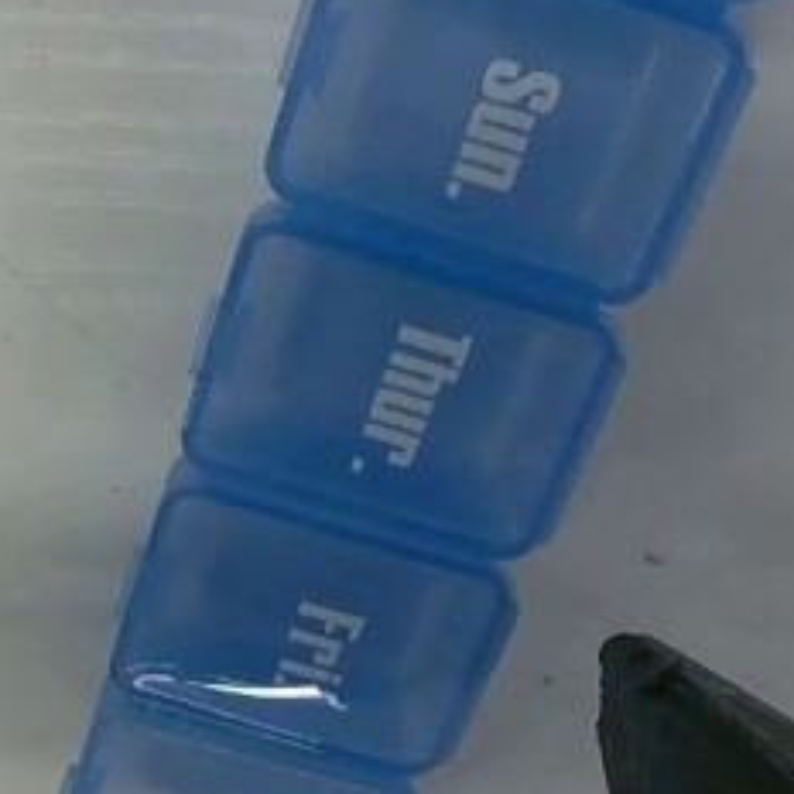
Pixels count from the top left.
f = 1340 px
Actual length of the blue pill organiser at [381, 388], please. 39 mm
